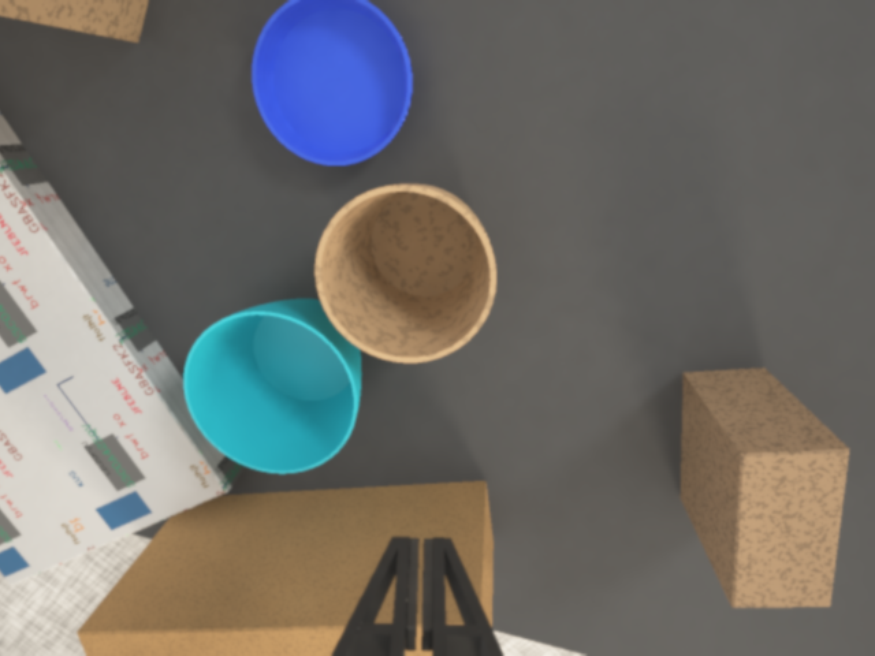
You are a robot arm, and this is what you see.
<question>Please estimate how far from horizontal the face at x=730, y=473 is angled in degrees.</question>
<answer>90</answer>
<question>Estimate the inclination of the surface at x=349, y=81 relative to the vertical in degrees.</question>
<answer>90</answer>
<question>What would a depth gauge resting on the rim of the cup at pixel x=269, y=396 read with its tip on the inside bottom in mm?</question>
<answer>46</answer>
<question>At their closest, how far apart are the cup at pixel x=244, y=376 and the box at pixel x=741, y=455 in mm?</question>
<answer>136</answer>
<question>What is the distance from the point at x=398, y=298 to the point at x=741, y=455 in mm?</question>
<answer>143</answer>
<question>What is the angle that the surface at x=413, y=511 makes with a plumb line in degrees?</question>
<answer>0</answer>
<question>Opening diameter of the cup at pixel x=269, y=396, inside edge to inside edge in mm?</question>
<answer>67</answer>
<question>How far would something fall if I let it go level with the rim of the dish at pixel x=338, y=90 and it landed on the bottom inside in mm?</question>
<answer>12</answer>
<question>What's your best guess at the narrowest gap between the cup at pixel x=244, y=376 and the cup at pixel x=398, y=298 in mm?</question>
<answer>9</answer>
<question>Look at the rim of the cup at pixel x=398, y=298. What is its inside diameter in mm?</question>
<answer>59</answer>
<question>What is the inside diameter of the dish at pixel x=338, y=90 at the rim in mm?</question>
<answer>59</answer>
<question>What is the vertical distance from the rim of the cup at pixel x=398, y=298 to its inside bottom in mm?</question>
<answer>55</answer>
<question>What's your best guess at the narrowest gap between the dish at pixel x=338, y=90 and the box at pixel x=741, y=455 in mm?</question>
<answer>161</answer>
